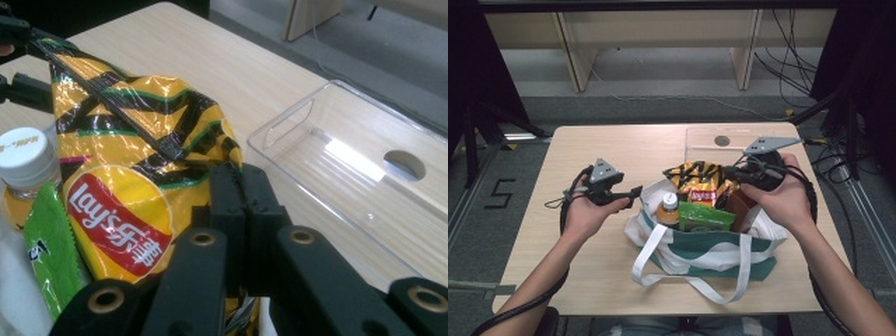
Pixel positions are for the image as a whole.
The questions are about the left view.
The breadth of the white cap at <18, 159> is about 2.9 centimeters.
The camera's distance to the white cap at <18, 159> comes out to 15.5 centimeters.
